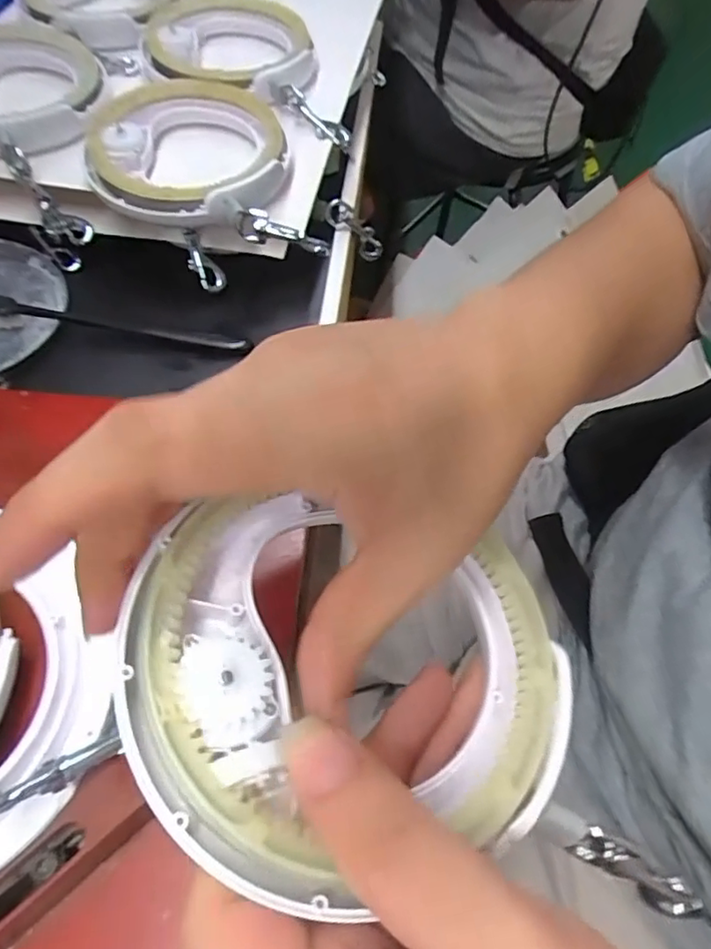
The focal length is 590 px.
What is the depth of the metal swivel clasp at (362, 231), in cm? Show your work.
Edge pixels: (328, 203), (380, 257)
Physical size: about 5.9 cm
Apparent size = sqrt((380 - 328)^2 + (257 - 203)^2) = 75 px
Depth = focal length * physical size / apparent size = 590 * 5.9 / 75 = 46.4 cm
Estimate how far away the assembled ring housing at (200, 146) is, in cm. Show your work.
Edge pixels: (84, 156), (290, 156)
Physical size: about 13.6 cm
Apparent size = 290 - 84 = 206 px
Depth = focal length * physical size / apparent size = 590 * 13.6 / 206 = 39.0 cm
